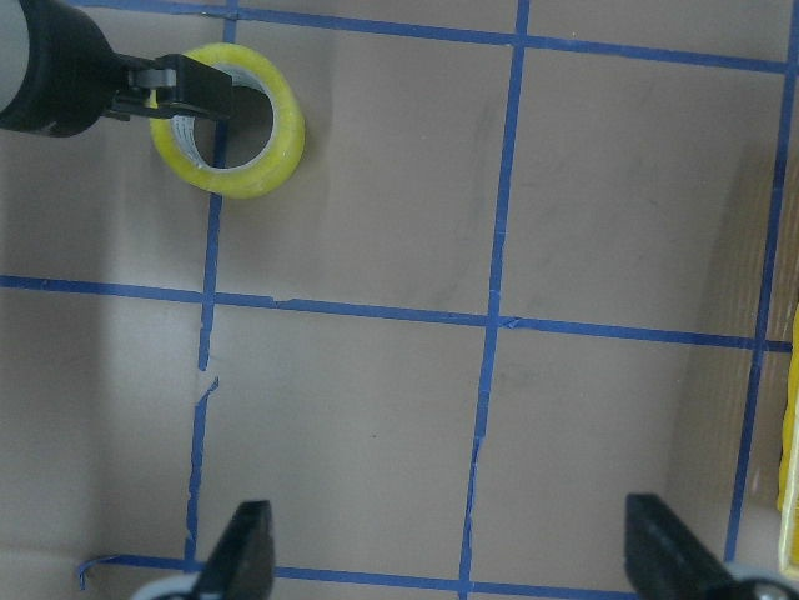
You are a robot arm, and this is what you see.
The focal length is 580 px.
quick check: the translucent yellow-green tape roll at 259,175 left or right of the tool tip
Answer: left
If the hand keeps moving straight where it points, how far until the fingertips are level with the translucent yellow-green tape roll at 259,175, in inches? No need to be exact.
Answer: 11
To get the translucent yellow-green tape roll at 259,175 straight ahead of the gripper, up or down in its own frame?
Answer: up
